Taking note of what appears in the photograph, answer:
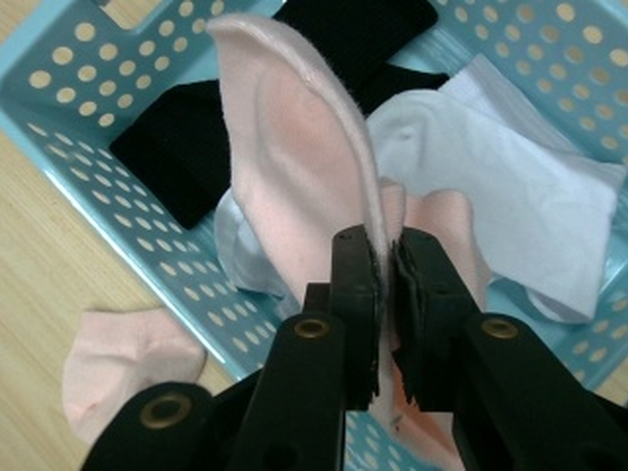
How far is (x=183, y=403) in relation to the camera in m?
0.059

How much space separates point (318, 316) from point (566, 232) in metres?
0.187

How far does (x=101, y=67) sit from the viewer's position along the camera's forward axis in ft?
0.729

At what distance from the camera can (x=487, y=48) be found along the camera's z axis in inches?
9.04

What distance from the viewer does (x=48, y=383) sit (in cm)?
26.4

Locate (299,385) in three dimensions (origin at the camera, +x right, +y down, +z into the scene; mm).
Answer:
(-2, 21, 59)

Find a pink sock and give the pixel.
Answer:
(293, 167)

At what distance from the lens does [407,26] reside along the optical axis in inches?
9.39

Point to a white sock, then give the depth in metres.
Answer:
(507,185), 0.212 metres

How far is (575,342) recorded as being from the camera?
0.213 m

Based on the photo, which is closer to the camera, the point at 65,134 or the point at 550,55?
the point at 550,55

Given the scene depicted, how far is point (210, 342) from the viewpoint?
167mm

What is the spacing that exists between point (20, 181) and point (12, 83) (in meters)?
0.103

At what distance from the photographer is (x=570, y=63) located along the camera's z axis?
0.193m

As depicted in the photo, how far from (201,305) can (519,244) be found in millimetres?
156

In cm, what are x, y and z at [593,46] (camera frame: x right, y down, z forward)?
(12.2, -8.2, 17.5)

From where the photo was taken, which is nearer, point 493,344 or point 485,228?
point 493,344

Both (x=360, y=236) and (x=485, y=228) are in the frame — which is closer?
(x=360, y=236)

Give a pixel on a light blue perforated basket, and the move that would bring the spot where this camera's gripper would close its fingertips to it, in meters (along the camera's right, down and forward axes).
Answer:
(55, 89), offset (-0.141, -0.077, 0.102)
